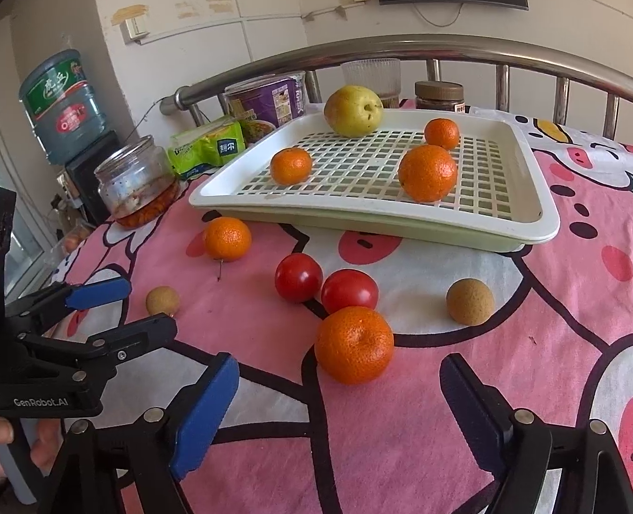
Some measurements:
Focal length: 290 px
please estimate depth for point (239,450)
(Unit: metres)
0.117

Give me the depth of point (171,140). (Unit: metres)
0.427

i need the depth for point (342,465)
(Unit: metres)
0.103

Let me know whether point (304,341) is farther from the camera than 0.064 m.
yes

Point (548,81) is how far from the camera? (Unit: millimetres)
905

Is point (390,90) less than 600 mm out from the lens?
yes

